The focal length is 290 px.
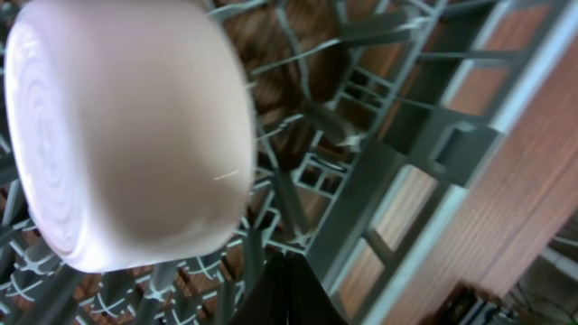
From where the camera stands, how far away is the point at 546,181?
282 mm

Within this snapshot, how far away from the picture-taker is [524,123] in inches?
10.12

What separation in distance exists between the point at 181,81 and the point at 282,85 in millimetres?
118

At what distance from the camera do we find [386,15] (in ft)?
0.427

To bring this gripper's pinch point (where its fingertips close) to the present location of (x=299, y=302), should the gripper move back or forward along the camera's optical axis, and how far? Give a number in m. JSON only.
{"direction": "back", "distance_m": 0.032}

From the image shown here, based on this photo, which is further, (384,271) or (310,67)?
(310,67)

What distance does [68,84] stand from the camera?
0.274ft

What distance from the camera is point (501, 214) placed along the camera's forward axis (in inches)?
11.30

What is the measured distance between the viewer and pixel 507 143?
0.261m

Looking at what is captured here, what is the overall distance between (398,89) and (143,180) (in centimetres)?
18.1

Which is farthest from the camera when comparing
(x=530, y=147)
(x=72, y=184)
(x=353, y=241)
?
(x=530, y=147)

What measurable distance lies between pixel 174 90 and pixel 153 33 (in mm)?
20

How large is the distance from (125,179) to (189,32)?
5.2cm

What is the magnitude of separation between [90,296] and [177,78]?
0.218m

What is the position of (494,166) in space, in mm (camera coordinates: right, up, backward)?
(191, -5, -267)

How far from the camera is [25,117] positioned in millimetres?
106

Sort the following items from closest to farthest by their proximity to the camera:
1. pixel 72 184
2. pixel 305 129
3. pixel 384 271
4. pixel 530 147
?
pixel 72 184 < pixel 384 271 < pixel 305 129 < pixel 530 147

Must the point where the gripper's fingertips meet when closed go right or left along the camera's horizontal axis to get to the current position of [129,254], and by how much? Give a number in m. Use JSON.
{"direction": "left", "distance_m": 0.051}

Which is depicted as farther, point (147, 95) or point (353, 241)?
point (353, 241)

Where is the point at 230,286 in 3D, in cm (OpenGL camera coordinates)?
(-4.5, -10.2, -23.9)

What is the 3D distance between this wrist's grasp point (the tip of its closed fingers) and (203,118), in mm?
56

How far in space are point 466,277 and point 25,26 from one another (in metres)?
0.386

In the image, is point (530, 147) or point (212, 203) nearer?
point (212, 203)

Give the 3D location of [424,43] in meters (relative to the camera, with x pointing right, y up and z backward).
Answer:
(0.097, 0.083, -0.206)

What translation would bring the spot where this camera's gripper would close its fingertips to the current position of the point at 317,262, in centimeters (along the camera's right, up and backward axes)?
(2.3, -4.0, -12.2)

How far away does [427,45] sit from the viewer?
20.6cm

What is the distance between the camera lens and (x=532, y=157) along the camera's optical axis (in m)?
0.270
